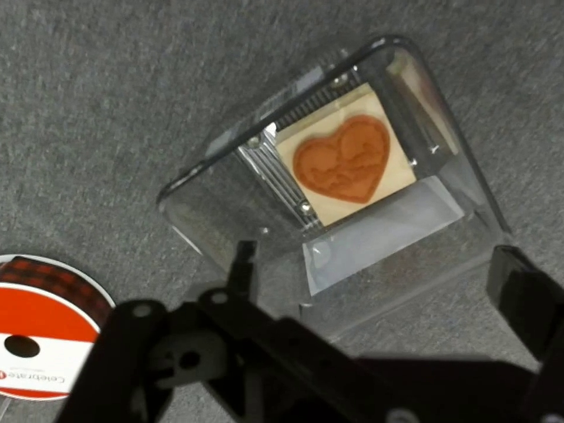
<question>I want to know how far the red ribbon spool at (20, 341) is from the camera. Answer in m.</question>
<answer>0.264 meters</answer>
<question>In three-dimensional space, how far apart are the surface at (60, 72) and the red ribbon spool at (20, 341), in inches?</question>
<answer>6.4 inches</answer>
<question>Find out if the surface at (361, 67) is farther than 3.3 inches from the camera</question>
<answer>yes</answer>
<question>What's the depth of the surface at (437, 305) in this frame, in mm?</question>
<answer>288 millimeters</answer>
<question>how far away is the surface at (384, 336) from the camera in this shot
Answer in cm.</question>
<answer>30.3 centimeters</answer>
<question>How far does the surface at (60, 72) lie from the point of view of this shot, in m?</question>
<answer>0.206 meters</answer>
